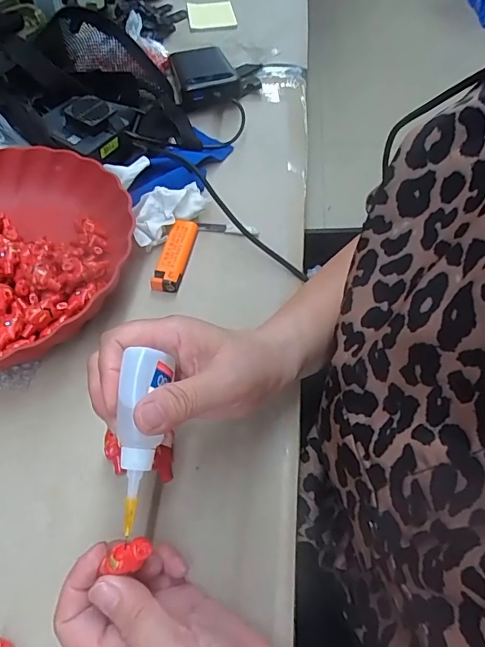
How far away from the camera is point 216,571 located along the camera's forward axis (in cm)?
27.5

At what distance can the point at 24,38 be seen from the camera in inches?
22.24

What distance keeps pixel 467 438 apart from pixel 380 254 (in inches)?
4.74

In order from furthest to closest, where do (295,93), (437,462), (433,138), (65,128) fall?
(295,93), (65,128), (433,138), (437,462)

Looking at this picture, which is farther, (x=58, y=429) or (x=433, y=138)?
(x=58, y=429)

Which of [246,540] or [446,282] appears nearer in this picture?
[446,282]

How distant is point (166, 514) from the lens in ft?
0.95

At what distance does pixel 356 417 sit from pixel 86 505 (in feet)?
0.59

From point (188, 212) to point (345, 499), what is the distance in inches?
11.15

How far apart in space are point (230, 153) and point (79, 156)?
16.9 centimetres

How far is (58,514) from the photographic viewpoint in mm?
290

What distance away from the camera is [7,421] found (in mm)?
325

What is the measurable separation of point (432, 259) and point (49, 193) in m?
0.36

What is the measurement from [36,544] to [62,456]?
5.5cm

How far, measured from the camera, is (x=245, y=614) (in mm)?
266

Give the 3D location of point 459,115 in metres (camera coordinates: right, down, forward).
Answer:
(0.114, -0.111, 0.251)

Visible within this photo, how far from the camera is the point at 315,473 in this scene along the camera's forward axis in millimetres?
424

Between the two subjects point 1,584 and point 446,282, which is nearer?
point 446,282

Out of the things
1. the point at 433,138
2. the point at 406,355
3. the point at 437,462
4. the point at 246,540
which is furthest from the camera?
the point at 246,540

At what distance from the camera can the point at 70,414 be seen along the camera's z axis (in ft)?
1.07

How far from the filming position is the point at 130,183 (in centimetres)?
44.5

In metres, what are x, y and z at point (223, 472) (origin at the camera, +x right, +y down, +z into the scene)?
(-0.014, 0.098, 0.307)

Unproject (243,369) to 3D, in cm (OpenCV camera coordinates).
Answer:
(-0.1, 2.4, 24.7)
